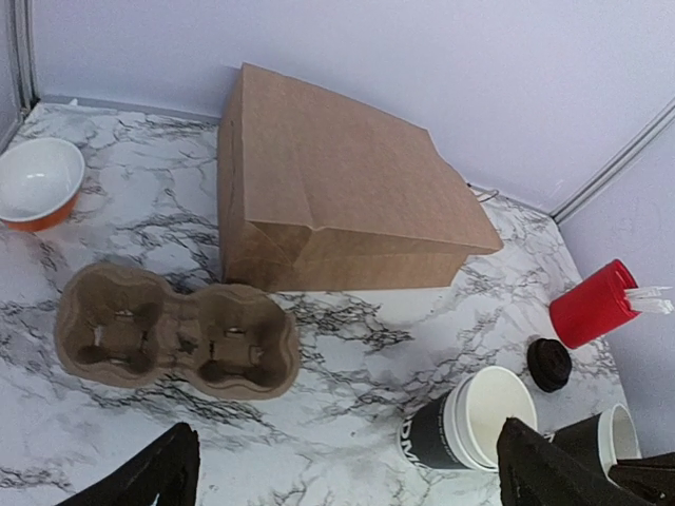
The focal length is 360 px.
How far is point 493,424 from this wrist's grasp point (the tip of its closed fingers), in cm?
22.0

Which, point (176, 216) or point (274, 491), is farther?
point (176, 216)

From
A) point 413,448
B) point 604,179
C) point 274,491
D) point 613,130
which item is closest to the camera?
point 274,491

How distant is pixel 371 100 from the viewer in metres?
0.521

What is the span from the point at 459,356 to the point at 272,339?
24.9 cm

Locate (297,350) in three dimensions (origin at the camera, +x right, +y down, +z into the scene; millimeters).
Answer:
(-40, 80, 304)

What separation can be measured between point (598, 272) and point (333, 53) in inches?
21.86

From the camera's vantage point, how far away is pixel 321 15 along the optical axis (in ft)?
1.289

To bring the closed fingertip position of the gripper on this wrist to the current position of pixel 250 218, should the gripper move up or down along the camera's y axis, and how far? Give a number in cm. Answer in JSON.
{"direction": "up", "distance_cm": 8.5}

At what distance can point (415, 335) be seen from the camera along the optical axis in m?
0.424

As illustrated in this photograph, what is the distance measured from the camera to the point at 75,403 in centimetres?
22.9

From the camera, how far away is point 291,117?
0.368 meters

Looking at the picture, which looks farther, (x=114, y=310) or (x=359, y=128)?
(x=359, y=128)

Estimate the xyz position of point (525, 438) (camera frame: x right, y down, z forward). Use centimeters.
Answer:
(4.7, 4.6, 7.7)

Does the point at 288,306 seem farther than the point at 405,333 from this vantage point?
No

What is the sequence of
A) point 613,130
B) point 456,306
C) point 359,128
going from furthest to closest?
point 613,130
point 456,306
point 359,128

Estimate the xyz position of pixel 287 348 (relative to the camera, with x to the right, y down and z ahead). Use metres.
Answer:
(-0.049, 0.077, 0.302)

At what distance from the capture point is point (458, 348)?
44.1 cm

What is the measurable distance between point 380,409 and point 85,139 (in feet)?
1.622

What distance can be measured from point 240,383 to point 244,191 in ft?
0.510

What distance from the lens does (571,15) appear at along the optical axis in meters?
0.394

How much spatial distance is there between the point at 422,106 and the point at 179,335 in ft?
1.620

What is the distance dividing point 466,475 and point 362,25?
58.3 cm

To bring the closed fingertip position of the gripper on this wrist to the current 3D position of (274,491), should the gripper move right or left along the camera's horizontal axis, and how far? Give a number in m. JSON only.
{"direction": "left", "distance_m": 0.062}

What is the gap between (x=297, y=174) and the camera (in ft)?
1.046

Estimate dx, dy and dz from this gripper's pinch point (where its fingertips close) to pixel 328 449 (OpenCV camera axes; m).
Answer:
(-0.016, 0.127, 0.212)

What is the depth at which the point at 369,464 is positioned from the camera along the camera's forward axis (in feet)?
1.022
